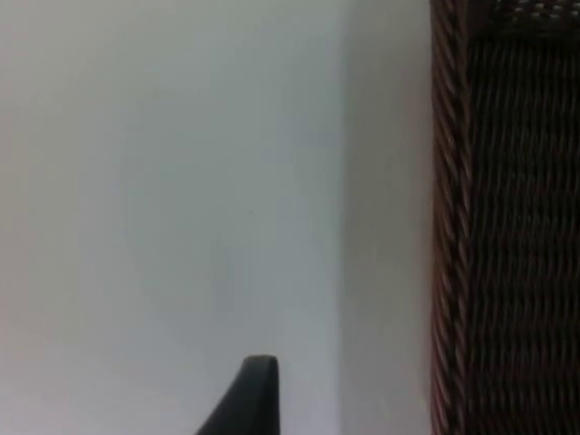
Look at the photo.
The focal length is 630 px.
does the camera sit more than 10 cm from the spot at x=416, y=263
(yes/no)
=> yes
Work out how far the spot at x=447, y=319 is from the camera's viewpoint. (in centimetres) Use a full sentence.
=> The camera sees the spot at x=447, y=319 at a depth of 27.2 cm.
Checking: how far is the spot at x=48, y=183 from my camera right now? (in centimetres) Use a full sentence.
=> The range from the camera to the spot at x=48, y=183 is 30.8 cm.
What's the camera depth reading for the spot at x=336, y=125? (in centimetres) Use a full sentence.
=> Looking through the camera, the spot at x=336, y=125 is about 34.0 cm away.
